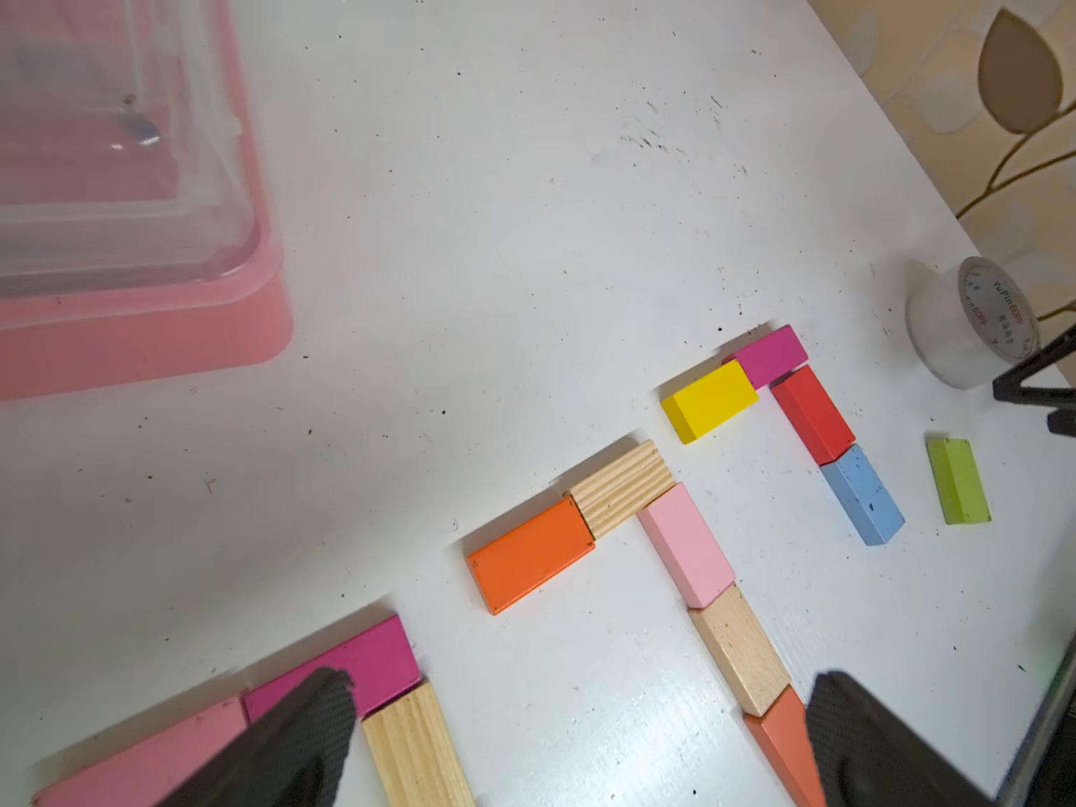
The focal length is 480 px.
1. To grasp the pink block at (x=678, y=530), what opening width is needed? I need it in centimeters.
3.1 centimeters
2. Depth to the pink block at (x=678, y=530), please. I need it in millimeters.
265 millimeters
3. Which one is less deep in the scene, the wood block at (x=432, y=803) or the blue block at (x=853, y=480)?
the wood block
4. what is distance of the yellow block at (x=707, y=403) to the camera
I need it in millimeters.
297 millimeters
